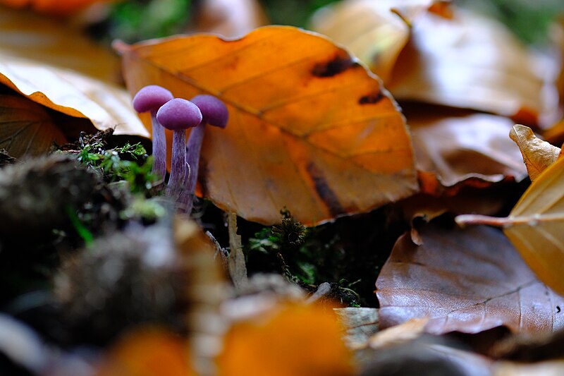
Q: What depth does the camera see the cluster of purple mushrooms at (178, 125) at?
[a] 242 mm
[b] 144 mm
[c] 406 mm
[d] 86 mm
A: [b] 144 mm
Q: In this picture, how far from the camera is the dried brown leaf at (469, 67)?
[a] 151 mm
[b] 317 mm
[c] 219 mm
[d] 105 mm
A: [c] 219 mm
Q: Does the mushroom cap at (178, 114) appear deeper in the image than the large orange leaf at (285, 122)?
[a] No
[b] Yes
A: [a] No
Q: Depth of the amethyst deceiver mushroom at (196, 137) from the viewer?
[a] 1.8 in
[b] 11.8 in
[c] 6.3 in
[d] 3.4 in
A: [c] 6.3 in
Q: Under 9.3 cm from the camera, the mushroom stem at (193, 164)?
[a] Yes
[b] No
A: [b] No
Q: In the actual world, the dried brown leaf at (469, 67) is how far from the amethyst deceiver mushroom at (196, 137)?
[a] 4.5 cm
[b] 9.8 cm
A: [b] 9.8 cm
